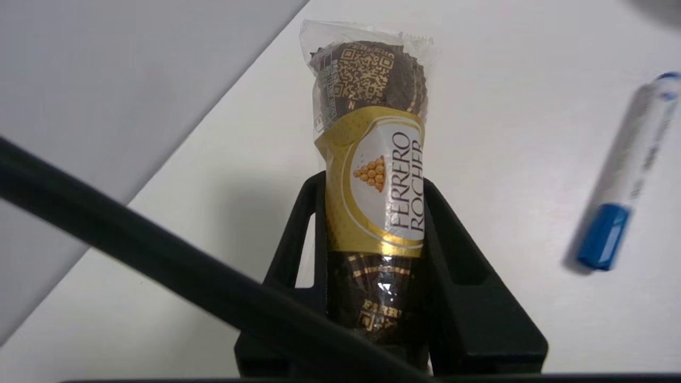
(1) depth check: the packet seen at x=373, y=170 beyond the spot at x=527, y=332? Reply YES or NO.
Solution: YES
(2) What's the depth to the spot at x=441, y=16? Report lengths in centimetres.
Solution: ~26.9 cm
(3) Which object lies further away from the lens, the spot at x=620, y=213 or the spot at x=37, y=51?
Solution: the spot at x=620, y=213
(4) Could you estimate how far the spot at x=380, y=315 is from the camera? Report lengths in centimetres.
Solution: ~8.1 cm
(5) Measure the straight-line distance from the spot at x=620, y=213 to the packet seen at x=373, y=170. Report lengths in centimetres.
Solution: ~19.1 cm
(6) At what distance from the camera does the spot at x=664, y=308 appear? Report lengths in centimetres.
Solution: ~19.4 cm
